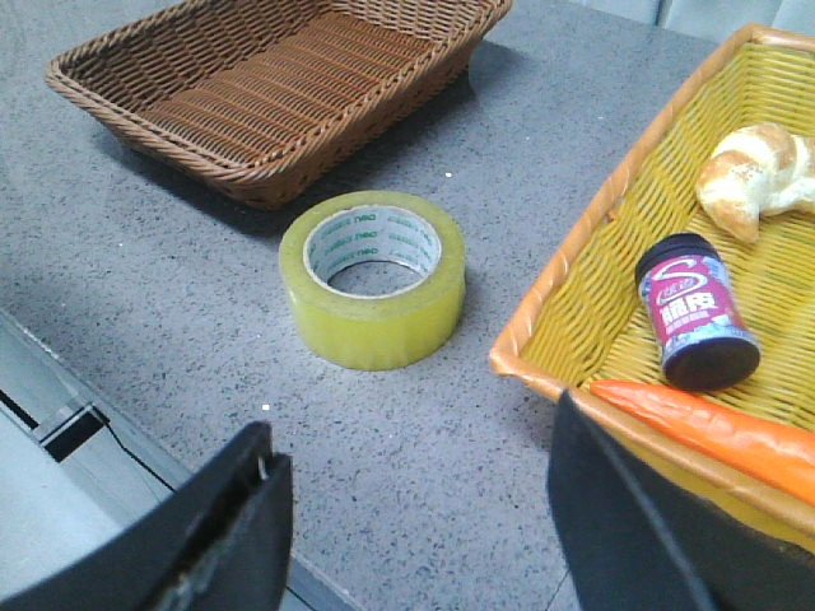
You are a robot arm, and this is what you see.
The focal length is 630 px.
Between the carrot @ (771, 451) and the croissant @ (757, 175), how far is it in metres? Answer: 0.202 metres.
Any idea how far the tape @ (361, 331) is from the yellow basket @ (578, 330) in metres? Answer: 0.119 metres.
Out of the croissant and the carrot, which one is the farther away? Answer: The croissant.
